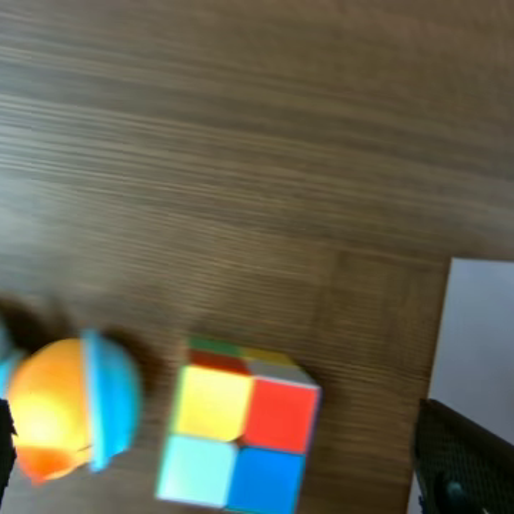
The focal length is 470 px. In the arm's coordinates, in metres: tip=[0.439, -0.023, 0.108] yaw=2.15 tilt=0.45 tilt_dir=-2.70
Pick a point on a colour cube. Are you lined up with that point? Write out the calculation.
Colour cube: at (247, 397)
Going straight down, the gripper lands at: (197, 335)
Offset right in the picture ≈ 0.017 m
Offset up in the picture ≈ -0.017 m
Picture right, in the arm's axes = (cos(yaw), sin(yaw)) = (cos(2.15), sin(2.15)) = (-0.547, 0.837)
Picture up, in the arm's axes = (-sin(yaw), cos(yaw)) = (-0.837, -0.547)
Move = offset right × picture right + offset up × picture up = 0.017 × (-0.547, 0.837) + (-0.017) × (-0.837, -0.547) = (0.005, 0.024) m
Goal = tip + move = (0.439, -0.023) + (0.005, 0.024) = (0.444, 0.001) m
Distance to move = √(0.005² + 0.024²) = 0.025 m
Lined up (within 0.02 m)? 0.025 ≥ 0.02, so no
